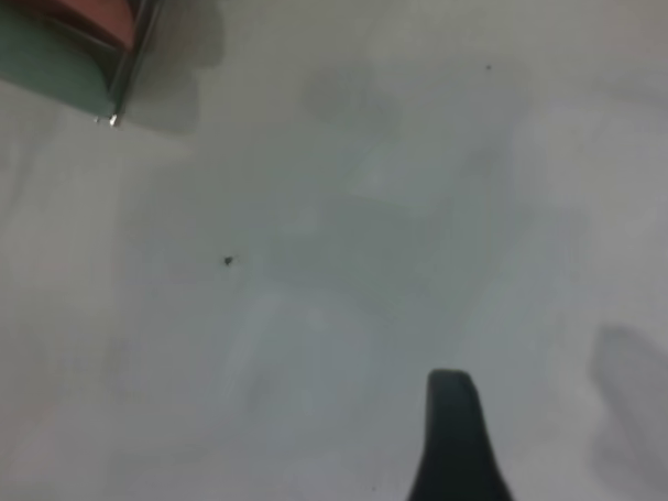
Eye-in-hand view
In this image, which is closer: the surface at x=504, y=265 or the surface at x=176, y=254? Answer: surface at x=504, y=265
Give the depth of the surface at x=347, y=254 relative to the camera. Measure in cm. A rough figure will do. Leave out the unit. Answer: 30
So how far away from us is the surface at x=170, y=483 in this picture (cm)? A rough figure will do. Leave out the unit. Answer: 32
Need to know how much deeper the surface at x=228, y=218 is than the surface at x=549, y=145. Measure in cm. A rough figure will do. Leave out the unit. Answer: 6
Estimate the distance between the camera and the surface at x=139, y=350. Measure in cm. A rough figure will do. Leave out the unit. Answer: 34
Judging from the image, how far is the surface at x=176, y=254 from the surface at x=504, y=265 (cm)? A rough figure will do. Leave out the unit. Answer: 16
